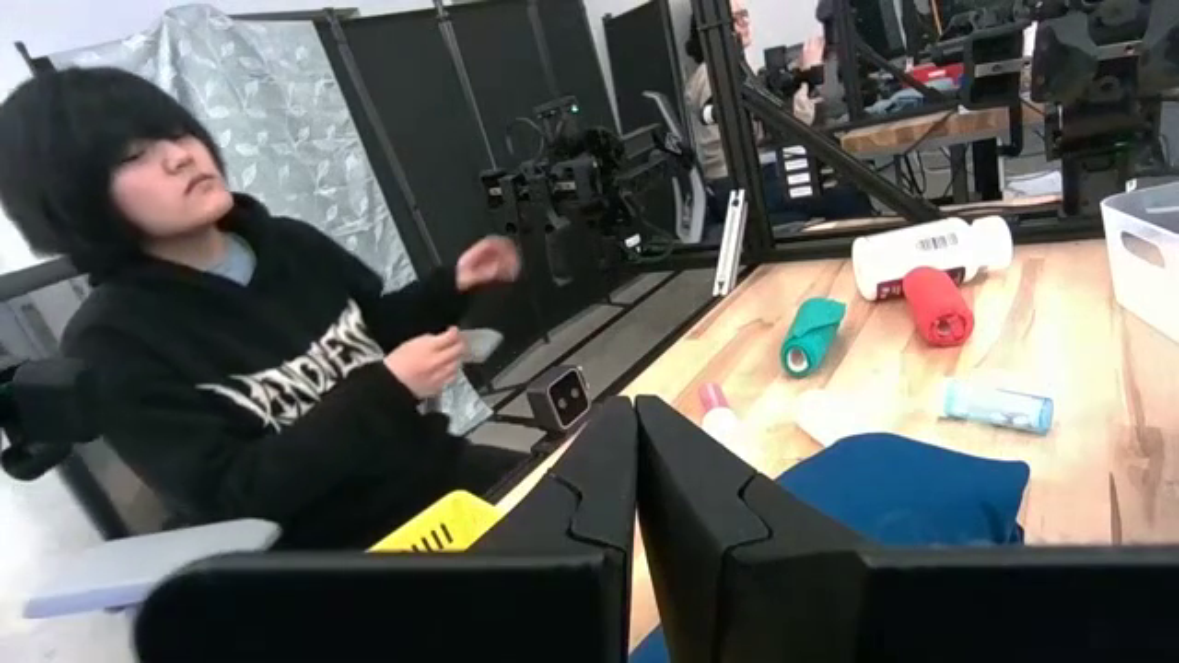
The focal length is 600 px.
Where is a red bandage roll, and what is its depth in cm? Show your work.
Pixel: (940, 310)
Edge pixels: (914, 318), (960, 295)
Apparent size = √((960 − 914)² + (318 − 295)²) = 51 px
True size ≈ 4.4 cm
Distance = focal length × true size / apparent size = 600 × 4.4 / 51 = 51.8 cm
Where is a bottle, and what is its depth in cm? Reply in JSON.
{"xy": [960, 247], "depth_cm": 57.9}
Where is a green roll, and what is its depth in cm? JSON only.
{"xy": [820, 312], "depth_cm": 54.1}
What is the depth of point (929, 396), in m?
0.437
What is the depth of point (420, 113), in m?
2.717
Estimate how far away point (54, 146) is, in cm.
59.8
